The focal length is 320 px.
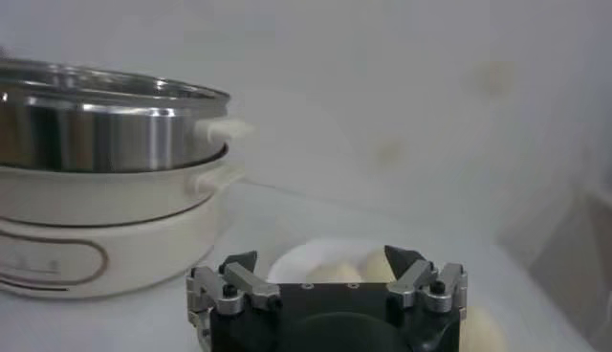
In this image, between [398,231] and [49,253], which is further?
[398,231]

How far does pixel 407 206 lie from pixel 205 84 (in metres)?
0.522

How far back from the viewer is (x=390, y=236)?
66.4 centimetres

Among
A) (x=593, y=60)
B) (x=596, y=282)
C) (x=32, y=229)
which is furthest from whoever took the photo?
(x=596, y=282)

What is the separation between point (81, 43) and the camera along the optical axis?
0.753 metres

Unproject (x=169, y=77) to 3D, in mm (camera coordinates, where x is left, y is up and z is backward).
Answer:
(321, 243, -726)

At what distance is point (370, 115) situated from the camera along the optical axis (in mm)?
643

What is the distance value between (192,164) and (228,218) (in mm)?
243

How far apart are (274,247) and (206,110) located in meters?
0.275

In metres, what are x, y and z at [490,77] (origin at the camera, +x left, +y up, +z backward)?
(-0.339, 0.195, -0.583)

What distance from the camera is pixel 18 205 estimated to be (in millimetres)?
260

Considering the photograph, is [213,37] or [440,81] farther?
[213,37]

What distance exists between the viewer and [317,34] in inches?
24.95

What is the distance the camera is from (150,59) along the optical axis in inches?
28.57

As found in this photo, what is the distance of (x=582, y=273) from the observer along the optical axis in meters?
0.621

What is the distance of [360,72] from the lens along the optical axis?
2.065 feet

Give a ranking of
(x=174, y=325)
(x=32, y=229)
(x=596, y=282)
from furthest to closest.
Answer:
(x=596, y=282) → (x=174, y=325) → (x=32, y=229)

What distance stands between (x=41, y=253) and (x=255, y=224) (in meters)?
0.334

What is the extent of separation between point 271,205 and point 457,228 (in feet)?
1.298

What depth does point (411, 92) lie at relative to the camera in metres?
0.617

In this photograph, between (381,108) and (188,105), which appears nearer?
(188,105)

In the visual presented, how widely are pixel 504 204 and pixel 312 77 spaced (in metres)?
0.466

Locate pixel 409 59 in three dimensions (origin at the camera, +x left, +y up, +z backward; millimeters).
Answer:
(-195, 235, -605)
